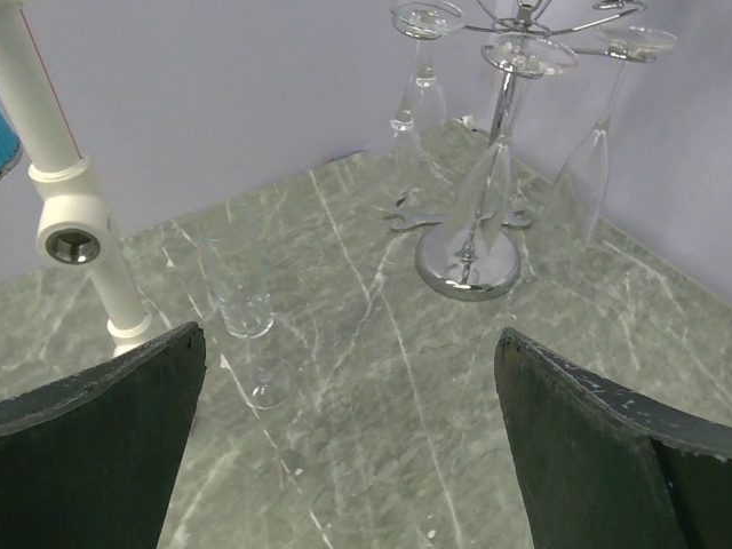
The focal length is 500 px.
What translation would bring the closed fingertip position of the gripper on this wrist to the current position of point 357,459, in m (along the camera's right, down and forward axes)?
(-0.004, 0.173, 0.360)

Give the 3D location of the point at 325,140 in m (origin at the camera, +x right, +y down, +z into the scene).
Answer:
(-0.069, -0.229, 0.844)

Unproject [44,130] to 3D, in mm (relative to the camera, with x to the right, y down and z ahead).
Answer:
(-175, -78, 268)

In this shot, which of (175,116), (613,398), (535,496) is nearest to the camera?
(613,398)

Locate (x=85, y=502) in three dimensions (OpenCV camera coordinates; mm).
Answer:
(-50, 41, 87)

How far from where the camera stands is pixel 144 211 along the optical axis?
73.1cm

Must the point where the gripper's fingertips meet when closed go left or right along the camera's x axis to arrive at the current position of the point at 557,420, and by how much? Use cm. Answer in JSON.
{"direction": "right", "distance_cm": 4.4}

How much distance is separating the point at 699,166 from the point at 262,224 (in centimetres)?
62.4

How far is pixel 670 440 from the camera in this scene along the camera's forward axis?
0.220 ft

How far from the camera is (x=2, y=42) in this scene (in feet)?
0.753

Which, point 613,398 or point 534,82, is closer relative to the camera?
point 613,398

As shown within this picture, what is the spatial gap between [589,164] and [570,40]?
131 millimetres

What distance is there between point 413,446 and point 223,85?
21.06 inches

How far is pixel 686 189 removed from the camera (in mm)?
692

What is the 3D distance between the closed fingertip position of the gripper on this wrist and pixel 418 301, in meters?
0.512

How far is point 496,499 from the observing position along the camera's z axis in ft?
1.584

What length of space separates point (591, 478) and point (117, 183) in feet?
2.396

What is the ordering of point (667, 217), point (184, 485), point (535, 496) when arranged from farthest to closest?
point (667, 217) → point (184, 485) → point (535, 496)

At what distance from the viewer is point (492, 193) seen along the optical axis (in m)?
0.582

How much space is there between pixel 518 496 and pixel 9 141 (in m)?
0.494

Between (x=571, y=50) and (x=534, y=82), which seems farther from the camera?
(x=534, y=82)

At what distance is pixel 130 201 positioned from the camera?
0.710 meters

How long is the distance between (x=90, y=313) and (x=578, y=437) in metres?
0.672

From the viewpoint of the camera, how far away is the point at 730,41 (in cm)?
58.1

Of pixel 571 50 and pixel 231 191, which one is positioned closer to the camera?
pixel 571 50

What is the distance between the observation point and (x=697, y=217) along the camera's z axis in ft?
2.279

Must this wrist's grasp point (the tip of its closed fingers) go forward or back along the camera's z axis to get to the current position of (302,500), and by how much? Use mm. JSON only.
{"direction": "forward", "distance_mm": 330}
